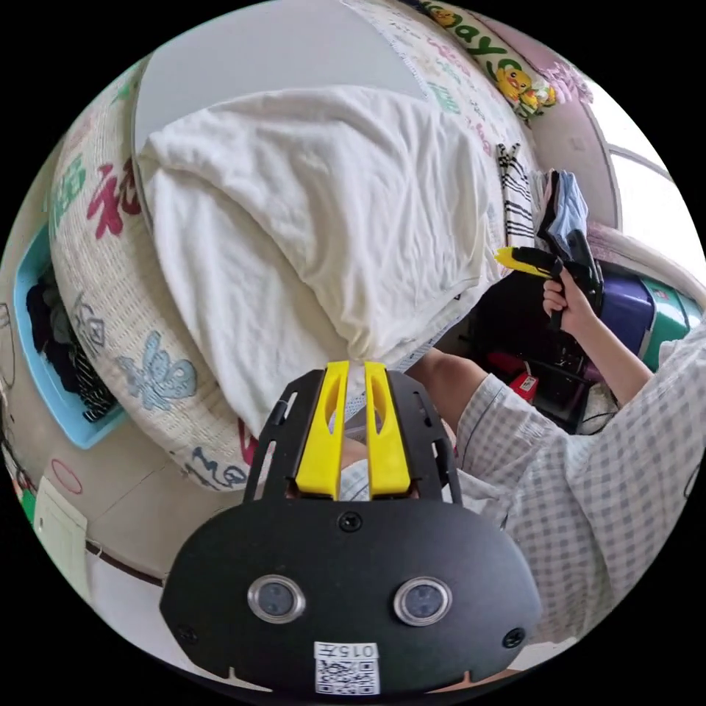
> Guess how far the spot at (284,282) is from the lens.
Roughly 208 mm
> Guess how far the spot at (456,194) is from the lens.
Roughly 274 mm
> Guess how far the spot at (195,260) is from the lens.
Roughly 150 mm
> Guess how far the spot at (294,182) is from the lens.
Roughly 158 mm
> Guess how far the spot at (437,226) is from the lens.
Roughly 292 mm
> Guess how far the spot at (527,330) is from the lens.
Roughly 1087 mm
